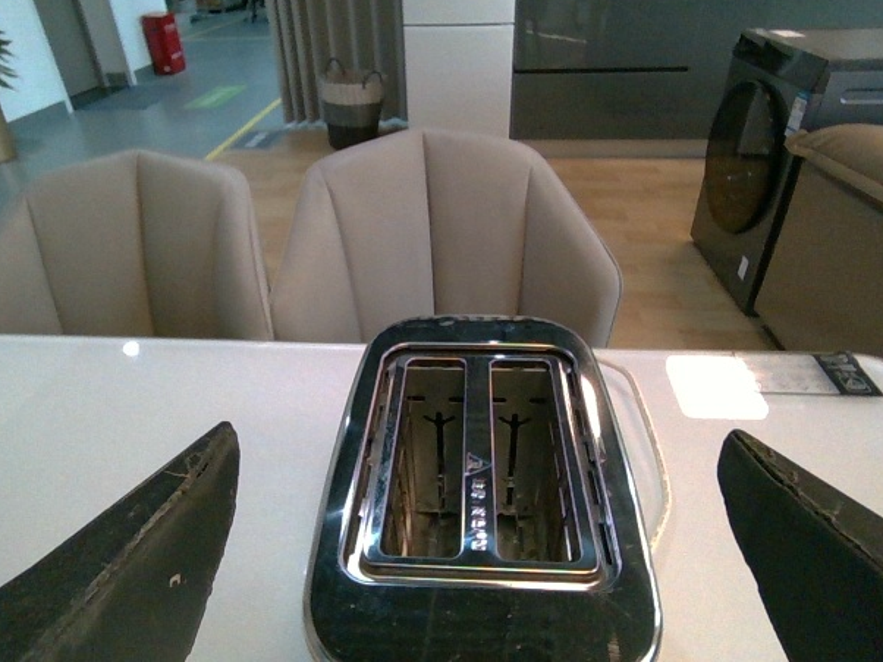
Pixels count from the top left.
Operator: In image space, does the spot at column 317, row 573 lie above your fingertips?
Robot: No.
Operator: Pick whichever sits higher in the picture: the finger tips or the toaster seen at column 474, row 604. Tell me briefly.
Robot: The finger tips are higher in the picture.
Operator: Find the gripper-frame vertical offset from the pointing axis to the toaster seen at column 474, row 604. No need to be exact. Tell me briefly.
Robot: You'd move 6in down.
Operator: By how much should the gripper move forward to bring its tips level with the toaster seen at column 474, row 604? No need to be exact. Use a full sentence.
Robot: Depth-wise, along the approach, the toaster seen at column 474, row 604 lies in front of the fingers by 3in.
